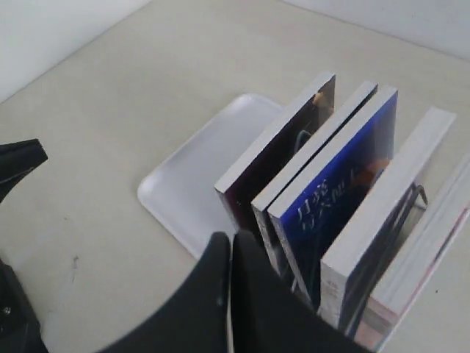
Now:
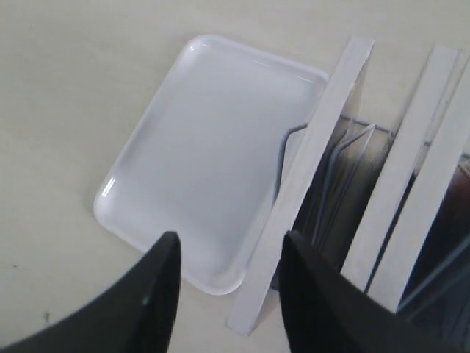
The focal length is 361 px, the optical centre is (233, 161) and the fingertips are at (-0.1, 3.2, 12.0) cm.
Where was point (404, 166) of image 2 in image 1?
[330, 129]
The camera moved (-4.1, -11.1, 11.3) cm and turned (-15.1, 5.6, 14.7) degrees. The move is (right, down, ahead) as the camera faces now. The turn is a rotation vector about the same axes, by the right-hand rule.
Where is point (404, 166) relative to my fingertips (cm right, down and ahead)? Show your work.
In image 1: (330, 129)
Lens distortion: small
Corrected for the turn = (330, 129) rotated by (15.1, -5.6, -14.7) degrees = (274, 10)
Disparity in y = 10 - 166 = -156 px
Pixels from centre = 10 - 161 = -151 px
Depth = (focal length * move down - pixels from centre * move ahead) / disparity = (361 * (-11.1) - (-151) * 11.3) / (-156) = (-4007.1 - (-1706.3)) / (-156) = -2300.8 / (-156) = 14.7 cm
Right of the camera = (x - centre x) * depth / focal length = (404 - 233) * 14.7 / 361 = 7.0 cm
Down from the camera = (y - centre y) * depth / focal length = (166 - 161) * 14.7 / 361 = 0.2 cm
From the fingertips = (right, down, depth) - fingertips = (7.0, 0.2, 14.7) - (-0.1, 3.2, 12.0) = (7.1, -3.0, 2.7) cm
Is that point where the fingertips would close? no
